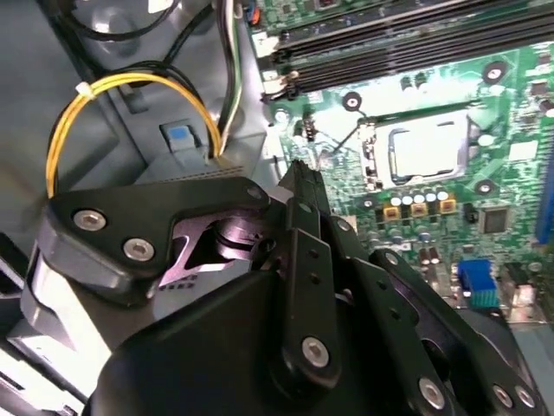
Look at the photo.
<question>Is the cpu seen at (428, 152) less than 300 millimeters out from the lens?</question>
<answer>Yes</answer>
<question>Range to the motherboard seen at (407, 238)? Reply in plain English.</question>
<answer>259 millimeters, roughly.</answer>
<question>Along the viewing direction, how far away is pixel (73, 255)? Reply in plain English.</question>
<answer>It's roughly 67 millimeters from the lens.</answer>
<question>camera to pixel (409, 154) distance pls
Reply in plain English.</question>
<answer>Pixel (409, 154) sits about 212 millimeters away.</answer>
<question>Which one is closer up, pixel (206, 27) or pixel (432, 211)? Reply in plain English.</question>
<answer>Pixel (206, 27) is in front.</answer>
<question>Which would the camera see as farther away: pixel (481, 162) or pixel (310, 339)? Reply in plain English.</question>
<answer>It's pixel (481, 162).</answer>
